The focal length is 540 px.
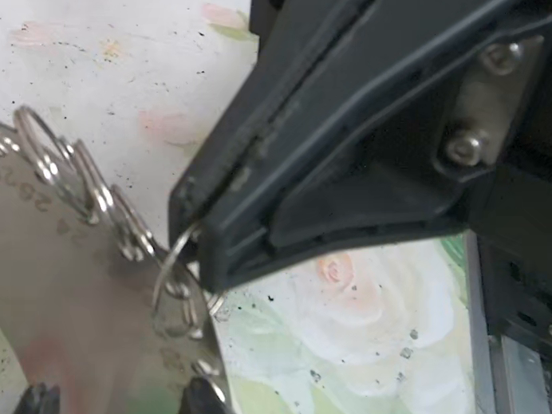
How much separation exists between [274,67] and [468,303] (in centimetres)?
31.7

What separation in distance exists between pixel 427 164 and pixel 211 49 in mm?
367

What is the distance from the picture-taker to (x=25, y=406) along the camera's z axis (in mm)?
84

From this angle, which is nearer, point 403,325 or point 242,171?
point 242,171

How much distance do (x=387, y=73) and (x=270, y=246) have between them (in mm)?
33

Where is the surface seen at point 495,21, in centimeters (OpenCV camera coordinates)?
(3.6, -3.0, 10.2)

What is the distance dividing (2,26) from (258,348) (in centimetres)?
28.7

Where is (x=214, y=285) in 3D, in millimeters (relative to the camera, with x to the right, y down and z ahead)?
(-10, 11, 90)

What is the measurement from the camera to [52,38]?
1.261 ft

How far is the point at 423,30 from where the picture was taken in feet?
0.315

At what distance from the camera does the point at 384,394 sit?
1.026 feet

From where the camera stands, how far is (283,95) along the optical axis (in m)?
0.093

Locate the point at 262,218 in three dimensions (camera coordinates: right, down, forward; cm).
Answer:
(-0.3, 0.1, 9.2)

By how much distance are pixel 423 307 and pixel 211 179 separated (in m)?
0.299

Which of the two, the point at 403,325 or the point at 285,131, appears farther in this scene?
the point at 403,325

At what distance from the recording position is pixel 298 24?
9.9cm

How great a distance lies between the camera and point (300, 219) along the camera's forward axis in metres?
0.103

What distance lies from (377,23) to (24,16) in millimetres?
380

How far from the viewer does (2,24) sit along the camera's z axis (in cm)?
37.1

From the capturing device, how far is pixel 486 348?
36.8cm
